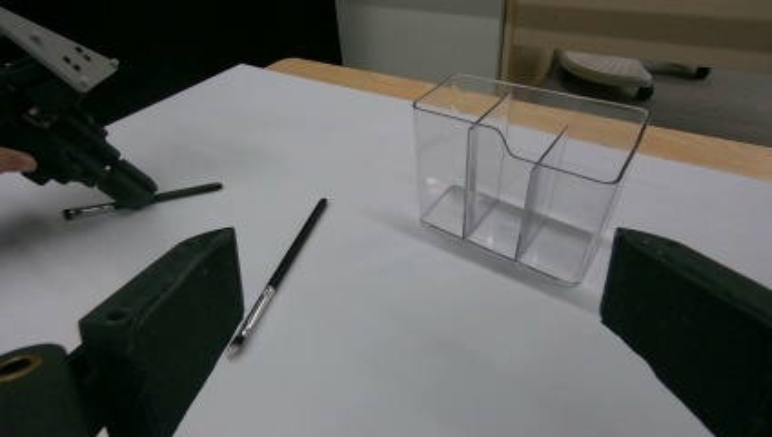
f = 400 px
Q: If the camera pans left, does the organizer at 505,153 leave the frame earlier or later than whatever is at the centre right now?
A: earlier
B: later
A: A
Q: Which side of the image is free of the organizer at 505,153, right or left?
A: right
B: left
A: B
